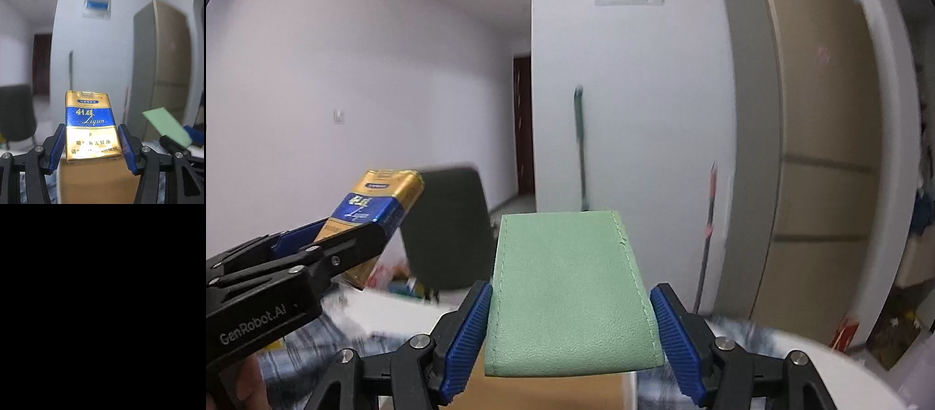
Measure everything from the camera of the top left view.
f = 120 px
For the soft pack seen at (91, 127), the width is five centimetres.
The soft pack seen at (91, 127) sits twelve centimetres from the camera.
